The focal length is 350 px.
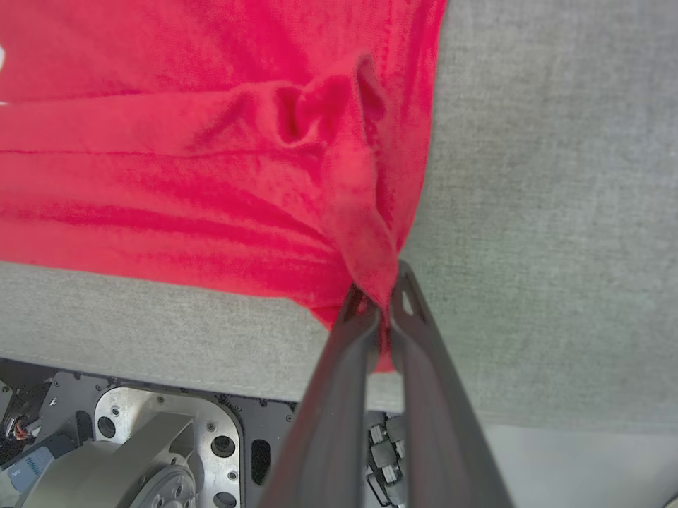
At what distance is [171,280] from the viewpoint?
134 millimetres

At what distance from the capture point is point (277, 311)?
0.131m

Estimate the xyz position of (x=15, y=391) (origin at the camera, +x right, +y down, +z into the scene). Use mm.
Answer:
(-384, 163, 439)

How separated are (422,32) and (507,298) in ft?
0.284

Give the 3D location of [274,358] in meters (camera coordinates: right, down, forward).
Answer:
(-0.025, 0.042, 0.142)

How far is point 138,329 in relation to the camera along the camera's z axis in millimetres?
149

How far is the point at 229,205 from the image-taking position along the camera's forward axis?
11.8cm

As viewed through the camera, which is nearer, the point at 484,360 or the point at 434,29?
the point at 434,29

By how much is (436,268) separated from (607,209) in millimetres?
56

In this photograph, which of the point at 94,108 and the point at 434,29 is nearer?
the point at 434,29

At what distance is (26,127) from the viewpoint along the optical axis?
12.4 centimetres

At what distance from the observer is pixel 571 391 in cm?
11.8

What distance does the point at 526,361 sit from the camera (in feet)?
0.386

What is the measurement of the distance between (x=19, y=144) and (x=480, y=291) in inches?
6.53

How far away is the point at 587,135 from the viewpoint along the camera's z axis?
3.66 inches

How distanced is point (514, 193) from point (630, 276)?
4.8 centimetres

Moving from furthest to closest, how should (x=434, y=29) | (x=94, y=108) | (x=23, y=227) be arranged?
(x=23, y=227)
(x=94, y=108)
(x=434, y=29)

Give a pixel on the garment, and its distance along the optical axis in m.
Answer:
(141, 177), 0.121 m
